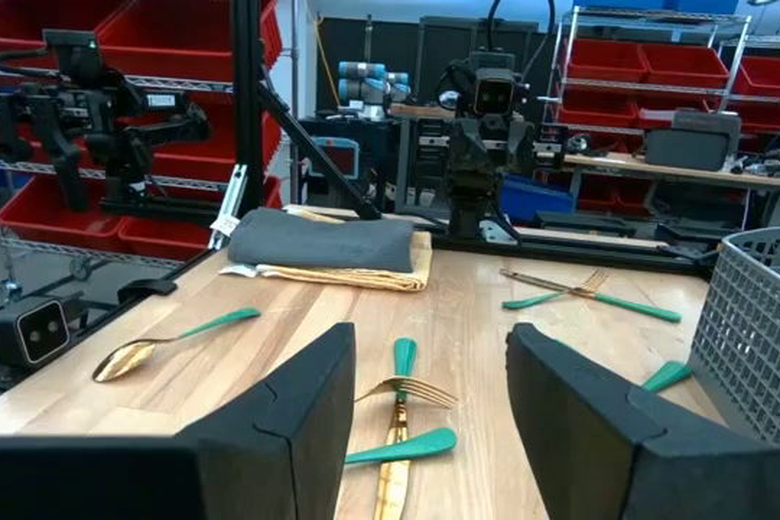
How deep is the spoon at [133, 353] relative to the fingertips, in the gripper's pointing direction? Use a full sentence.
The forward offset of the spoon at [133, 353] from the gripper's fingertips along the gripper's axis is 10.2 inches.
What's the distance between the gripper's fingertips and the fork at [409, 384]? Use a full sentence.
The Euclidean distance from the gripper fingertips to the fork at [409, 384] is 11.3 inches.
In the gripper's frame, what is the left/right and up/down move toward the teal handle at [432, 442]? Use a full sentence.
Move the gripper 0.9 inches to the right and 7.1 inches down.
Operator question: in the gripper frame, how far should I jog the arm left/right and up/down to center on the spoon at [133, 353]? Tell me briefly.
It's 9.2 inches to the left and 6.5 inches down.
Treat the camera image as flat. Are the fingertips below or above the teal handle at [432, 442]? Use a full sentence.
The fingertips appear above the teal handle at [432, 442] in the camera image.
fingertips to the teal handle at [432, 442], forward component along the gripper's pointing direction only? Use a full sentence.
Only counting the approach direction, the teal handle at [432, 442] is forward of the fingertip plane by 6.6 inches.
